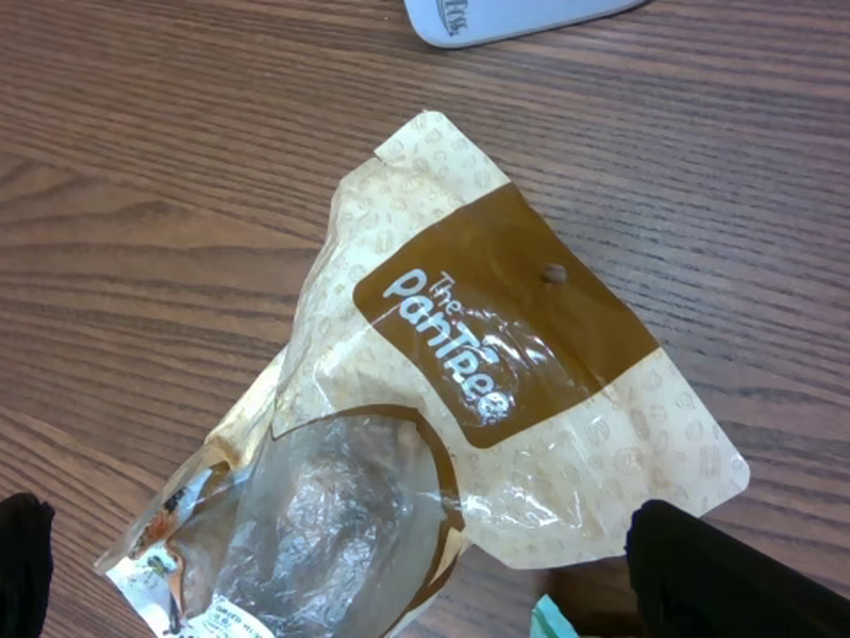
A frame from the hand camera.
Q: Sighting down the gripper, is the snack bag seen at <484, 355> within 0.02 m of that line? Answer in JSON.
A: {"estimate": false}
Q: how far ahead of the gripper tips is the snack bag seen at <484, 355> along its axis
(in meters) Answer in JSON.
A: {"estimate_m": 0.078}
